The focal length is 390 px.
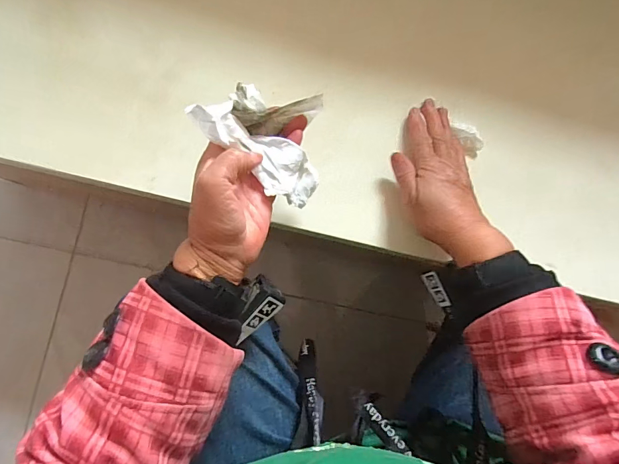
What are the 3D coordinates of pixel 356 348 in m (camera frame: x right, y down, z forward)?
(0.085, 0.216, 0.724)

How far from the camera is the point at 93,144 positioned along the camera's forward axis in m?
0.369

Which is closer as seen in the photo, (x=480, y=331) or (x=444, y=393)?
(x=480, y=331)

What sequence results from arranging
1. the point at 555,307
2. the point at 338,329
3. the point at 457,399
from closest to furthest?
the point at 555,307 < the point at 457,399 < the point at 338,329

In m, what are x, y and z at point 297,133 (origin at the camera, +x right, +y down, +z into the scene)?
(-0.011, -0.084, 0.331)

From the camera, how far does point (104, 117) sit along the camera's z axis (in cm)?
37.5

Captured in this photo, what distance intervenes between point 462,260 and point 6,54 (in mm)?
478

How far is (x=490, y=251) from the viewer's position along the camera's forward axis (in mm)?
353

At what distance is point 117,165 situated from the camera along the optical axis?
1.211 ft

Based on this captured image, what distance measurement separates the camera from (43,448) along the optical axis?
0.249 m

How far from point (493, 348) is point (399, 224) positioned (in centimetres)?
15.7

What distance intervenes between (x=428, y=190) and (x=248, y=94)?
0.197 metres

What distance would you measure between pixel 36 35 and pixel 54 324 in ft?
1.444

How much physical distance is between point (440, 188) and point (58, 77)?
394 millimetres

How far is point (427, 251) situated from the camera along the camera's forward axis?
1.425 feet

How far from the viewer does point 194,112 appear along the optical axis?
278mm

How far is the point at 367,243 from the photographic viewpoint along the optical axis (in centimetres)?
43.1

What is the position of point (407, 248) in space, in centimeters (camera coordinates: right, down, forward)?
(10.5, 1.8, 43.5)

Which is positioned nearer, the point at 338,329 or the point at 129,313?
the point at 129,313

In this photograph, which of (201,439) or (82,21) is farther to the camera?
(82,21)

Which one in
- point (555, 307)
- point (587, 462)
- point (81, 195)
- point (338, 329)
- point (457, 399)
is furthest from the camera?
point (338, 329)

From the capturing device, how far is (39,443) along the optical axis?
250mm

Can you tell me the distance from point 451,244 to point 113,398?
30.7 cm
